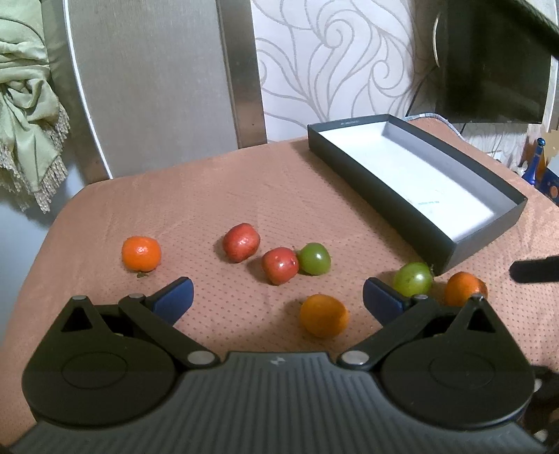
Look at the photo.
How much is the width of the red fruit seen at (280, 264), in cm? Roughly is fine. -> I'd say 3 cm.
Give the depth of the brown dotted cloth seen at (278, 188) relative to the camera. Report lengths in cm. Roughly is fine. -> The camera is 34 cm from the brown dotted cloth seen at (278, 188).
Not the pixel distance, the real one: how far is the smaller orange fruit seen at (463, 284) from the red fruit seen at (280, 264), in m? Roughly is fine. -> 0.15 m or so.
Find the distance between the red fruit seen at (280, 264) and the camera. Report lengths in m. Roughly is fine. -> It's roughly 0.21 m from the lens.
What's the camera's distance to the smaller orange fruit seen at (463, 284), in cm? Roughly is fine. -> I'd estimate 16 cm.
